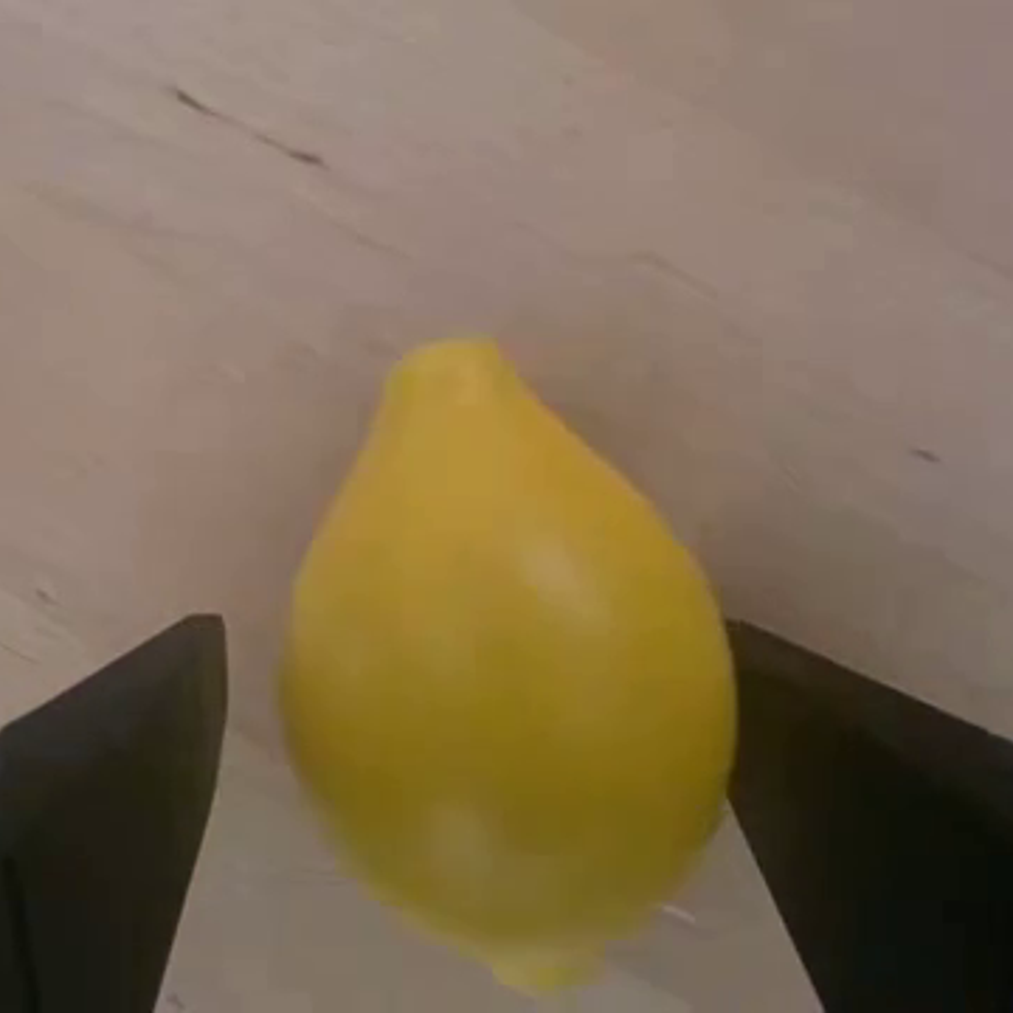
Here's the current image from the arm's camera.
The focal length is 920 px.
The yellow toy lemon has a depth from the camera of 7.6 cm.
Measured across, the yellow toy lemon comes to 4.7 cm.
